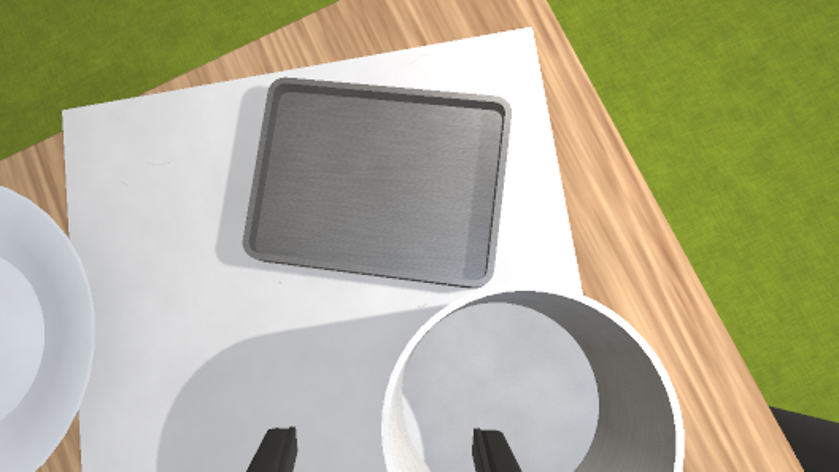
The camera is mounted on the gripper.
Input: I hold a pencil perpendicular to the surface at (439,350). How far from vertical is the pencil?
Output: About 0 deg.
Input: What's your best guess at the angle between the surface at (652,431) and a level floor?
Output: About 89 deg.
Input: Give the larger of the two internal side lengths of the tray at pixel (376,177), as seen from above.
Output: About 6.5 inches.
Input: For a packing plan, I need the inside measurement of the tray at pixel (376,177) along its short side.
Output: About 4.9 inches.
